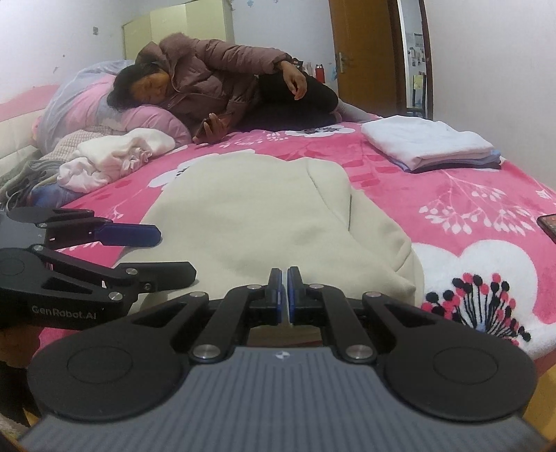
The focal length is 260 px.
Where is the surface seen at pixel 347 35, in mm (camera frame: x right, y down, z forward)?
(595, -1651, 1922)

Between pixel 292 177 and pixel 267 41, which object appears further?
pixel 267 41

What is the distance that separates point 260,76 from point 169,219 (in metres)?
0.920

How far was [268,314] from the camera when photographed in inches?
3.45

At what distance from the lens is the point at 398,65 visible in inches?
89.41

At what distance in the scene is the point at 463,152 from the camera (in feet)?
1.299

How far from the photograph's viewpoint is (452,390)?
1.43 inches

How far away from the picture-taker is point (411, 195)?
326 mm

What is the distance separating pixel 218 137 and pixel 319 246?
71.8 centimetres

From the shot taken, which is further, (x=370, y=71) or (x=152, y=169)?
(x=370, y=71)

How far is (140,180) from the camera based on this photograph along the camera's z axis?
22.62 inches

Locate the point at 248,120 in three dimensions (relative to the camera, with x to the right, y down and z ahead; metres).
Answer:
(-0.135, -0.372, 0.970)

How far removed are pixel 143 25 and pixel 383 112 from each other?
261.7 centimetres

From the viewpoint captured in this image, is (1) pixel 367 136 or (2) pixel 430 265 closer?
(2) pixel 430 265

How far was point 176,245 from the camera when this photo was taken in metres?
0.193

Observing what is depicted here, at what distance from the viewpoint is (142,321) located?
2.62 inches

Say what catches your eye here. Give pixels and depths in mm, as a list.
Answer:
- cream garment (250, 216): 201 mm
- brown padded coat (215, 77): 892 mm
- pink flowered blanket (451, 195): 307 mm

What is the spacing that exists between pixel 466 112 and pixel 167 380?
1900mm
